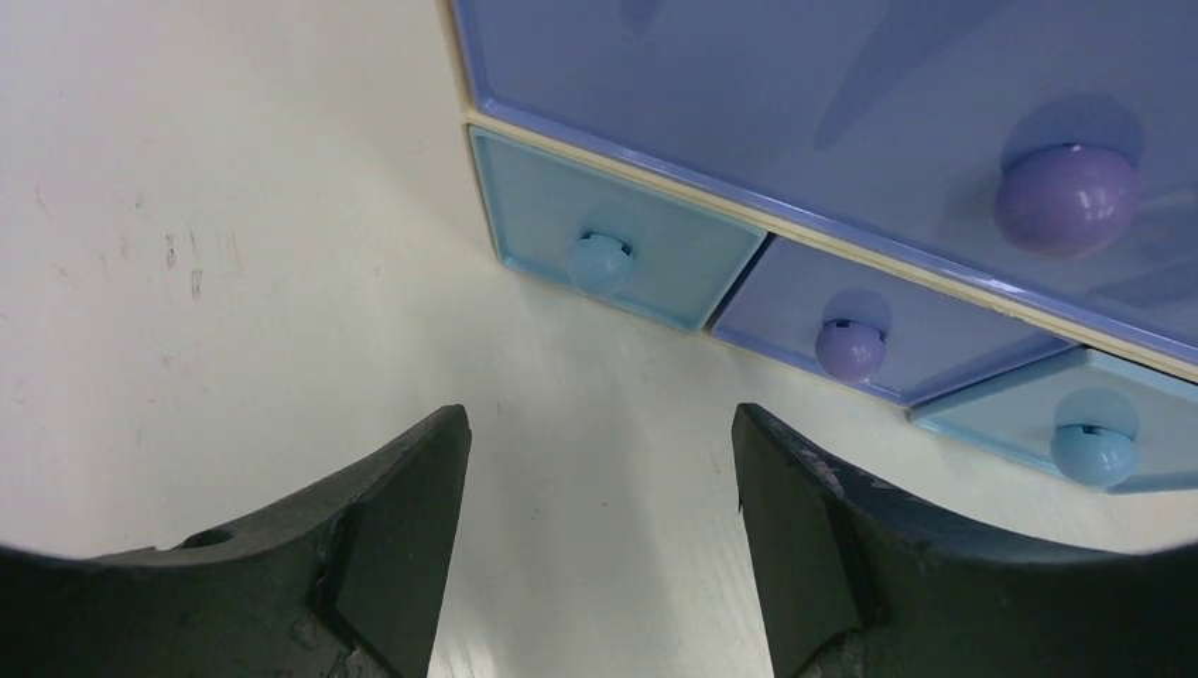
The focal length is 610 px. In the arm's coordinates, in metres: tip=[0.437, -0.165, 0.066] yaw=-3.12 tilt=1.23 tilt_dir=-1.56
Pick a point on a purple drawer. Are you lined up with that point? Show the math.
Purple drawer: pixel (825, 314)
Going straight down, the gripper lands at: (594, 454)
Offset right in the picture: about 0.065 m
Offset up in the picture: about 0.033 m
Picture right, in the arm's axes = (cos(yaw), sin(yaw)) = (cos(-3.12), sin(-3.12)) = (-1.000, -0.022)
Picture up, in the arm's axes = (-sin(yaw), cos(yaw)) = (0.022, -1.000)
Move = offset right * picture right + offset up * picture up = 0.065 * (-1.000, -0.022) + 0.033 * (0.022, -1.000) = (-0.064, -0.034) m
Target = tip + move = (0.437, -0.165) + (-0.064, -0.034) = (0.373, -0.199) m
Length of the move = sqrt((-0.064)^2 + (-0.034)^2) = 0.072 m
Lined up (within 0.02 m)? 0.072 >= 0.02, so no
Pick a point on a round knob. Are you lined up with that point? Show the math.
Round knob: pixel (1067, 191)
Going straight down, the gripper lands at: (594, 454)
Offset right in the picture: about 0.072 m
Offset up in the picture: about 0.021 m
Picture right, in the arm's axes = (cos(yaw), sin(yaw)) = (cos(-3.12), sin(-3.12)) = (-1.000, -0.022)
Picture up, in the arm's axes = (-sin(yaw), cos(yaw)) = (0.022, -1.000)
Move = offset right * picture right + offset up * picture up = 0.072 * (-1.000, -0.022) + 0.021 * (0.022, -1.000) = (-0.072, -0.023) m
Target = tip + move = (0.437, -0.165) + (-0.072, -0.023) = (0.365, -0.188) m
Length of the move = sqrt((-0.072)^2 + (-0.023)^2) = 0.076 m
Lined up (within 0.02 m)? 0.076 >= 0.02, so no
